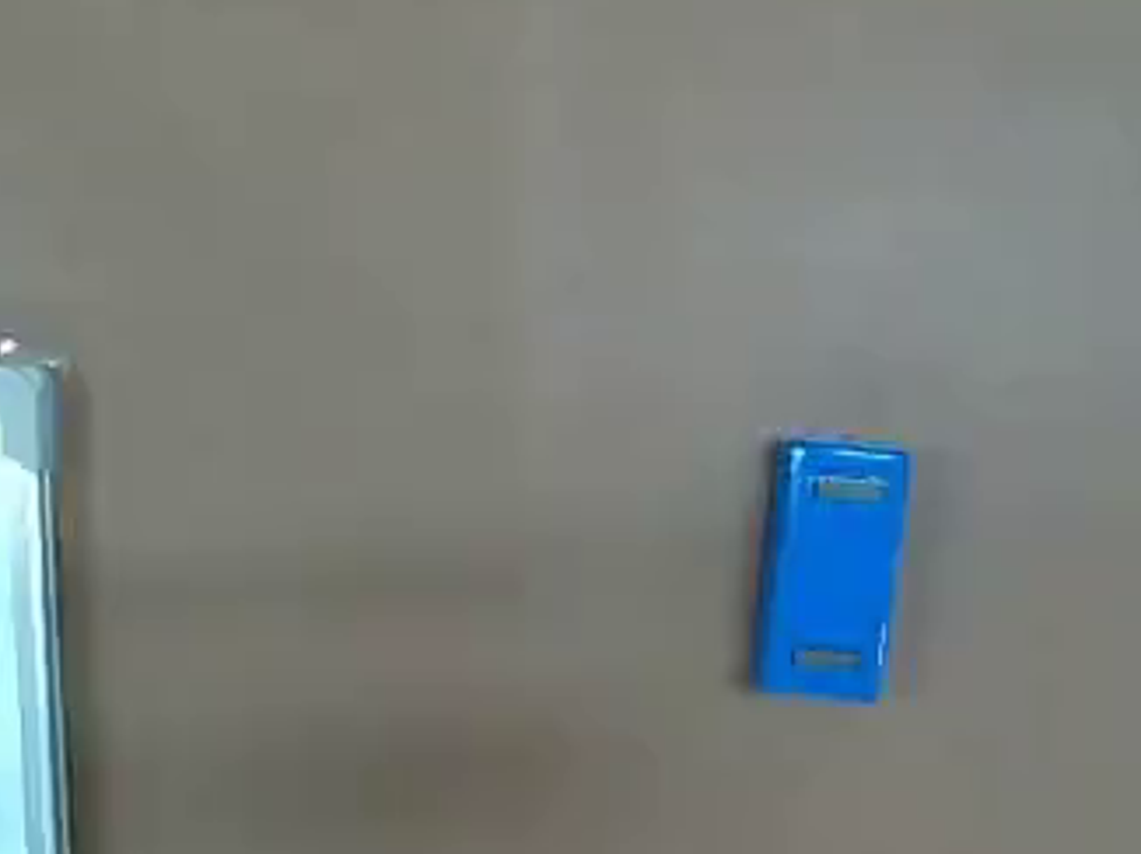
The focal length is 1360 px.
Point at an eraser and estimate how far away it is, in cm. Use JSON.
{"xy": [838, 568], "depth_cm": 56.7}
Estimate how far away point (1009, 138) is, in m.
0.580
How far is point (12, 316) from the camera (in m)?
0.591
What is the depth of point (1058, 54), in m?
0.576
